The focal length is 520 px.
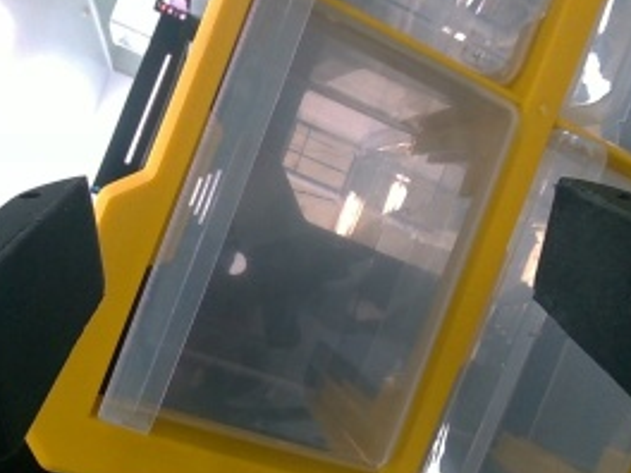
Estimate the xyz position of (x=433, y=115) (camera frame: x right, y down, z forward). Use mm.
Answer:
(33, -34, 150)

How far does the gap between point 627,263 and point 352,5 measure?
0.096 meters

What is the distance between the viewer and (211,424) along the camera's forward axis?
136 mm

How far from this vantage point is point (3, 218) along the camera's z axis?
7.8cm

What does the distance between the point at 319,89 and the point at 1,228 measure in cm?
8.8

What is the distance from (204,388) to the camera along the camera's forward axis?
0.443 ft

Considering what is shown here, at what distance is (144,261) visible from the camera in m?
0.123

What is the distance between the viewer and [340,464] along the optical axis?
0.147 metres

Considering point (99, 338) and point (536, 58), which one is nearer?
point (99, 338)

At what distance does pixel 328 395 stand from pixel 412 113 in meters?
0.083

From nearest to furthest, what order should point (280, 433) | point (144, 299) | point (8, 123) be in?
point (144, 299) → point (280, 433) → point (8, 123)

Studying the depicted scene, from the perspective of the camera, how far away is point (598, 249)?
0.087 meters

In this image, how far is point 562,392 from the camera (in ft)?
0.567

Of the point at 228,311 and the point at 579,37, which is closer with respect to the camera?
the point at 228,311

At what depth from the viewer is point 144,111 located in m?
1.504

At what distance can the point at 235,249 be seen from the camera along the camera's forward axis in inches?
5.31

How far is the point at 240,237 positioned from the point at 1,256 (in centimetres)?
7.1

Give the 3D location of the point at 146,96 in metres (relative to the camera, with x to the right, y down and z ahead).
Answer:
(-0.499, -0.413, 1.512)

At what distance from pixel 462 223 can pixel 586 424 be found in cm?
8.5

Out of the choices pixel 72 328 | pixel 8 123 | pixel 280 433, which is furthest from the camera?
pixel 8 123

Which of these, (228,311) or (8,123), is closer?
(228,311)

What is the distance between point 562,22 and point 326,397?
5.07 inches

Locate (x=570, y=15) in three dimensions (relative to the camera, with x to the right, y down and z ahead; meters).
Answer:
(0.074, -0.065, 0.157)
